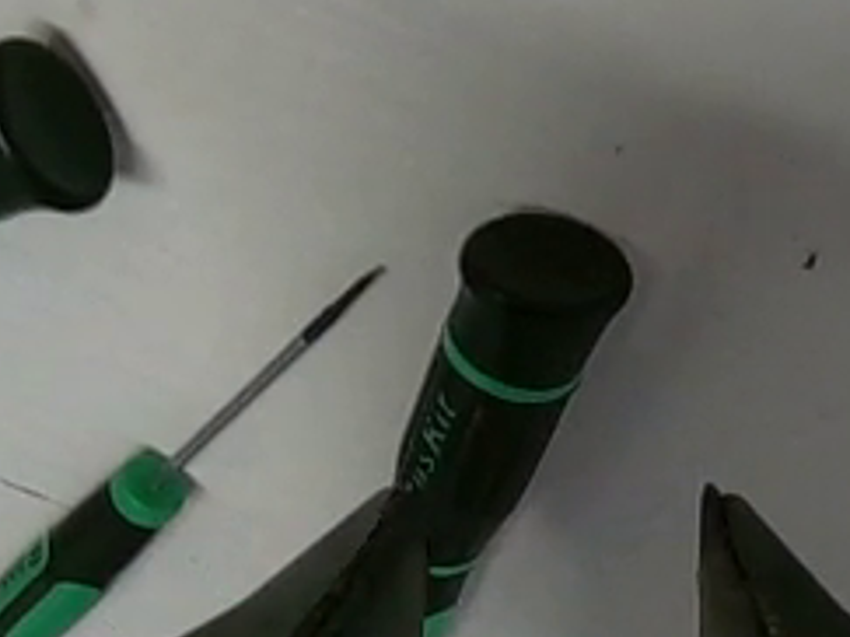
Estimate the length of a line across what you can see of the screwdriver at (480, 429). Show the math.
Physical size ≈ 1.6 cm
Opposite edges: (418, 396), (538, 461)
Size in the image = √((538 - 418)² + (461 - 396)²) = 136 px
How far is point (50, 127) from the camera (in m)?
0.146
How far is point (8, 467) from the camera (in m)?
0.194
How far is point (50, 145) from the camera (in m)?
0.146
